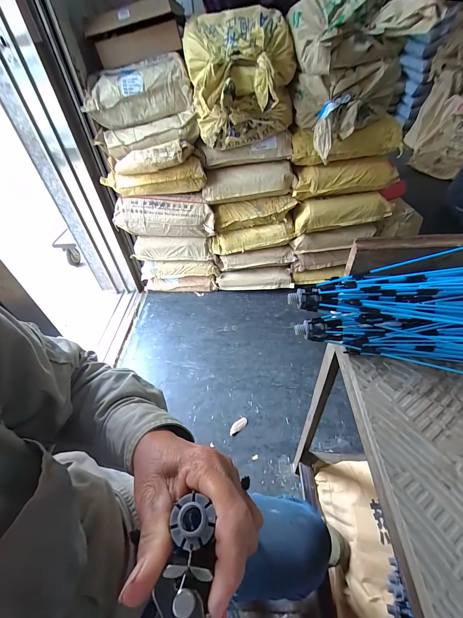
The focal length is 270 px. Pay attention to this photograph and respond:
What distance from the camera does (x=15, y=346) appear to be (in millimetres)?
209

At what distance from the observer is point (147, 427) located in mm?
234

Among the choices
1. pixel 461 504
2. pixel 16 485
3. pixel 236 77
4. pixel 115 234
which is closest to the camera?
pixel 16 485

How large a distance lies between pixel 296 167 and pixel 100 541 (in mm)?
1274

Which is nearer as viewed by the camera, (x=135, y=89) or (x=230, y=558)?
(x=230, y=558)

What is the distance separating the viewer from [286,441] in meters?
0.971

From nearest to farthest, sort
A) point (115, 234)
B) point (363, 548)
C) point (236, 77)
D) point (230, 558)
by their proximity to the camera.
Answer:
point (230, 558) → point (363, 548) → point (236, 77) → point (115, 234)

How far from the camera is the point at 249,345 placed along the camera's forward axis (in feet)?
4.224

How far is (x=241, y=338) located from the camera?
131.3cm

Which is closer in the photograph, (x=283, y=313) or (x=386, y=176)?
(x=386, y=176)

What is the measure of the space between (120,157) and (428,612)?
4.402 ft

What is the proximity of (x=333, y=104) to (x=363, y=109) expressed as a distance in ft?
0.465

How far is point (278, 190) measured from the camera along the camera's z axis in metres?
1.184

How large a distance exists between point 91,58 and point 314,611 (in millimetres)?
1783

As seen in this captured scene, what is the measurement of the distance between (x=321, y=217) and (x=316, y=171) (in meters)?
0.196

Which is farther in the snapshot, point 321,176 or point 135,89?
point 321,176

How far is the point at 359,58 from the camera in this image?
89.0 cm

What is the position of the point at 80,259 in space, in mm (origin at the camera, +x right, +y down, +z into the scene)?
(-1026, -337, 1825)

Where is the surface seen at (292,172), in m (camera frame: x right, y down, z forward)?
(0.257, -0.571, 1.131)

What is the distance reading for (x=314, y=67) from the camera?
0.860 metres

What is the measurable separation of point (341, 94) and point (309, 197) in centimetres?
36.9

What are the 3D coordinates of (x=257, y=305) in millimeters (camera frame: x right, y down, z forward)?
(138, -19, 1448)

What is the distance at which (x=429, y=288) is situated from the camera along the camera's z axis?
29.6 centimetres
